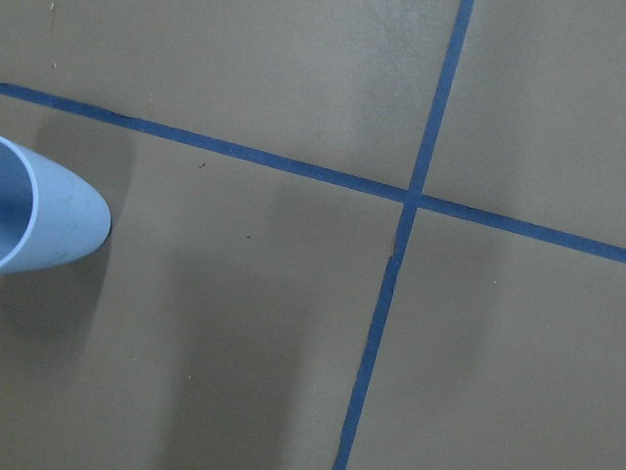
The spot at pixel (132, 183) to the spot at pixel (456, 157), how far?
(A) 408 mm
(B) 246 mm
B
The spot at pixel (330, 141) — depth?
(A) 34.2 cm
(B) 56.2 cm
A
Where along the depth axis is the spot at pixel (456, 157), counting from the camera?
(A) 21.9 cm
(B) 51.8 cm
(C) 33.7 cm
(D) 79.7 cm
C
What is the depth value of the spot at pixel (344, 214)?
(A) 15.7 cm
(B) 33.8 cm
B
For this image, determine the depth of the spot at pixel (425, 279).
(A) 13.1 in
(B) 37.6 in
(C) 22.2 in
A
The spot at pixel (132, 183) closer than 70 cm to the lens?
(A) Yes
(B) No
A
